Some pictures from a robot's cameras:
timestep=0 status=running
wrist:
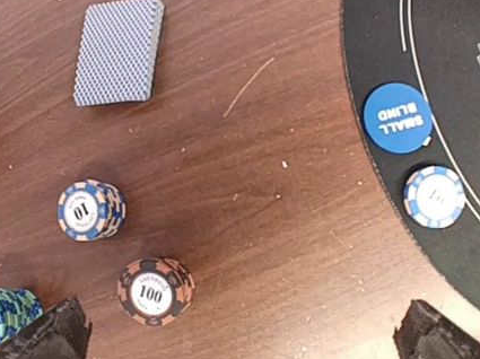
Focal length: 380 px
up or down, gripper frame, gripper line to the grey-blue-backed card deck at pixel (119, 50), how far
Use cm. up by 2.9 cm
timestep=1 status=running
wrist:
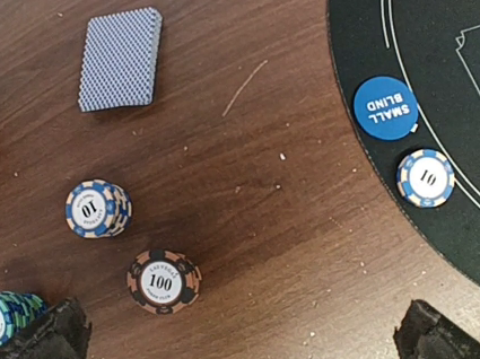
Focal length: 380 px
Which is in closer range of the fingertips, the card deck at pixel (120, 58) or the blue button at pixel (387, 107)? the blue button
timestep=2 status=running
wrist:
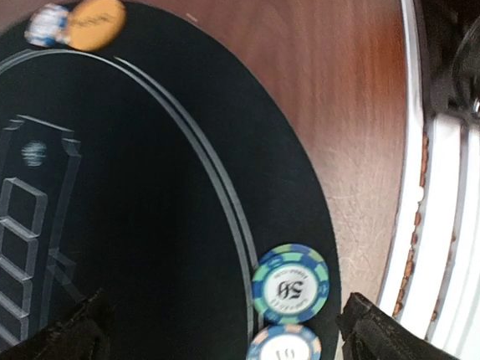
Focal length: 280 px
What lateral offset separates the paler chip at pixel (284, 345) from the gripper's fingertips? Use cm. right by 3.2 cm
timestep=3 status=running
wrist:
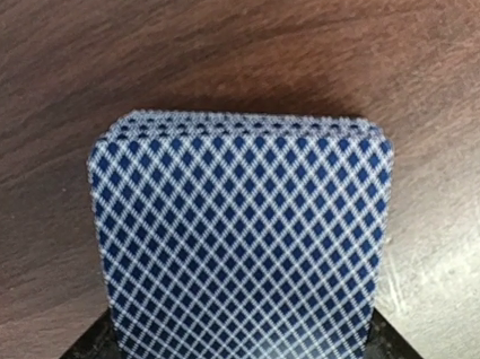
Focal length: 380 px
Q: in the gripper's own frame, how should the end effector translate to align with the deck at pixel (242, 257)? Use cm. left by 0.0 cm, up by 3.3 cm
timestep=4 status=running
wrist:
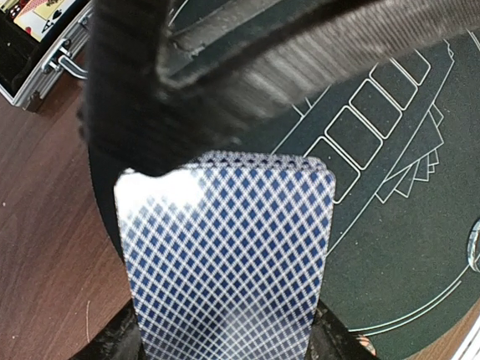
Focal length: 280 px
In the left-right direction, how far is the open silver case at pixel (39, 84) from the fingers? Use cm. left by 16.1 cm
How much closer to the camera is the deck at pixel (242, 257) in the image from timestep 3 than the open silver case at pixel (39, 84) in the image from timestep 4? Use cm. 12.7 cm
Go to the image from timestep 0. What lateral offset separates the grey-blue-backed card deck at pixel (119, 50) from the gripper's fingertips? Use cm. left by 9.4 cm
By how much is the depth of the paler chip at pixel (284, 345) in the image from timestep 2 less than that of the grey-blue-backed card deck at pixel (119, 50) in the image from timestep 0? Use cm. 14.7 cm
